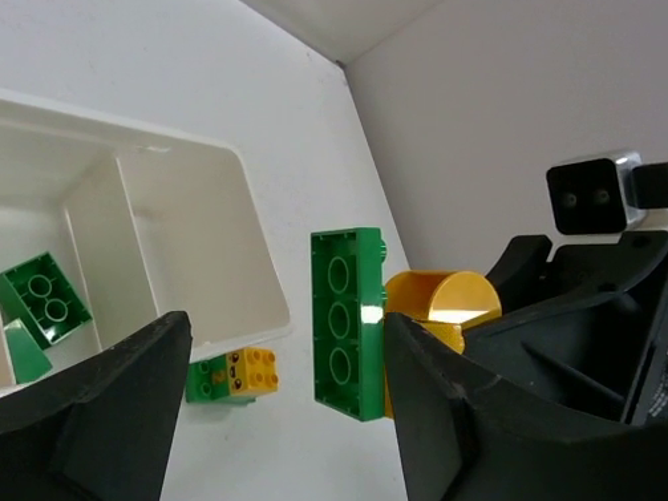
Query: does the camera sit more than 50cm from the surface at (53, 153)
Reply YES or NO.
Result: NO
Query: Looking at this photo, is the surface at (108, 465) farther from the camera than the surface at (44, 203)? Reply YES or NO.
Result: NO
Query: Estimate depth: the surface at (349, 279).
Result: In camera coordinates, the surface at (349, 279) has a depth of 17.6cm.
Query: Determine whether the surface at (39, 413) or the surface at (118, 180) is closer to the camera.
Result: Comparing the surface at (39, 413) with the surface at (118, 180), the nearer to the camera is the surface at (39, 413).
